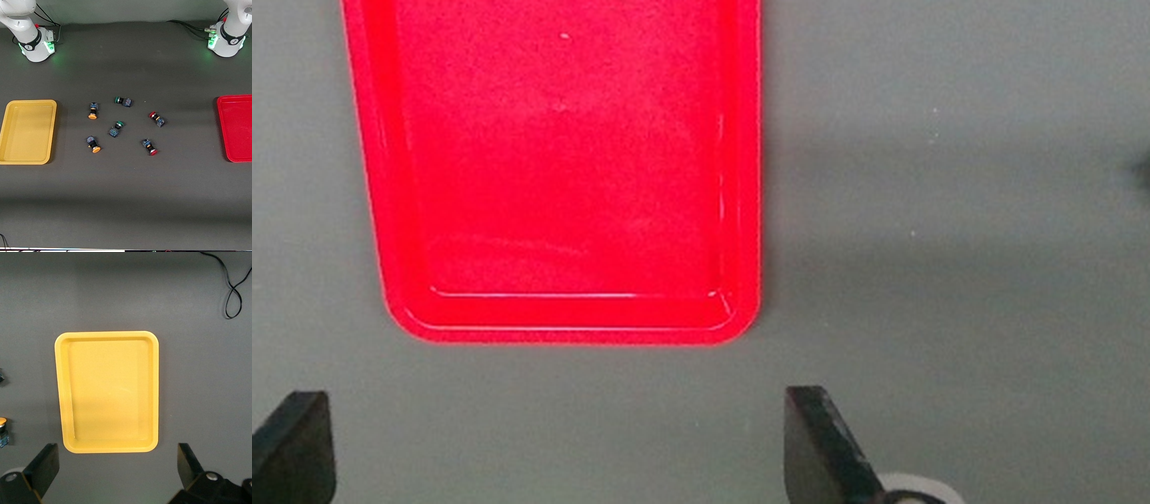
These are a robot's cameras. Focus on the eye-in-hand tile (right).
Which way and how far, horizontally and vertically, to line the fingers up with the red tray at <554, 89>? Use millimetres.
Left 28 millimeters / up 69 millimeters.
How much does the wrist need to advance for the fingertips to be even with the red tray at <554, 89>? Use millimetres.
368 millimeters.
